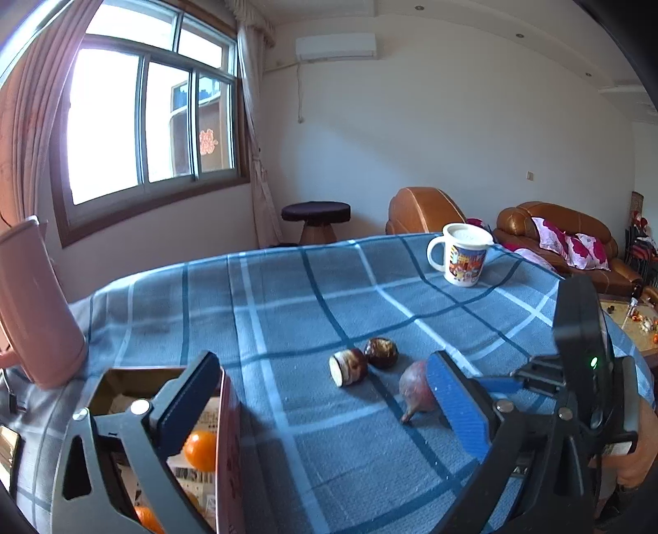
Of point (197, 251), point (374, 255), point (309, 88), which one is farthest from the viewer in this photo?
point (309, 88)

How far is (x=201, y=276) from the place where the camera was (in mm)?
378

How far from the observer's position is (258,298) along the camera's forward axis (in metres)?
0.374

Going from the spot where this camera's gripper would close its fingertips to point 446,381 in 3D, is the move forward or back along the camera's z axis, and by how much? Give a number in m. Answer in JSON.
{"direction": "back", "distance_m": 0.041}

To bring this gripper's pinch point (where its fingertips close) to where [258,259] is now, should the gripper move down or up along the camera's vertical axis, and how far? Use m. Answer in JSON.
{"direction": "up", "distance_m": 0.071}

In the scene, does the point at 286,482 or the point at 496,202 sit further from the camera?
the point at 496,202

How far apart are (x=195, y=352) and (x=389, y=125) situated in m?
2.482

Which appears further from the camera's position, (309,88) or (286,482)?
(309,88)

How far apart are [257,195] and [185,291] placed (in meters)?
2.123

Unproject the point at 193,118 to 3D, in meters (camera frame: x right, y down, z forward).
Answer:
(-0.917, -1.162, 1.343)

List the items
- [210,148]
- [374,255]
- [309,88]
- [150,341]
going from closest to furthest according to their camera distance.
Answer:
1. [150,341]
2. [374,255]
3. [210,148]
4. [309,88]

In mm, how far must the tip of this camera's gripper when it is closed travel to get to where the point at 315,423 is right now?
115

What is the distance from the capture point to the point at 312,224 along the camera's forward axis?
212.3 centimetres

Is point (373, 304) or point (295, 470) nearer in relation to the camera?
point (295, 470)

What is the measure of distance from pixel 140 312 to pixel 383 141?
2423mm

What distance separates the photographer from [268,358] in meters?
0.274

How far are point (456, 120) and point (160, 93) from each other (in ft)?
8.284

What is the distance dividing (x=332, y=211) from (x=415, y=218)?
0.824 m

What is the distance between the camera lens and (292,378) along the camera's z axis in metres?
0.249

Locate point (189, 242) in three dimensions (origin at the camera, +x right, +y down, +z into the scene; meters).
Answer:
(-0.874, -0.259, 1.492)

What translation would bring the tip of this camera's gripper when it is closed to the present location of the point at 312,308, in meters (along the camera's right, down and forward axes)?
(-0.013, 0.005, 0.238)

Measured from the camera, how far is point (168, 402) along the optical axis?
6.9 centimetres

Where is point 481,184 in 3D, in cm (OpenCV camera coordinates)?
(164.0, -98.9, 205.5)

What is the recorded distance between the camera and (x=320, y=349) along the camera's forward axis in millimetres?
295

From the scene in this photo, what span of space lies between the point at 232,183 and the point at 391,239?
1853 mm

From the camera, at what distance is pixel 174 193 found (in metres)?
1.281

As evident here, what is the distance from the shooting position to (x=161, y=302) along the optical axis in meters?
0.337
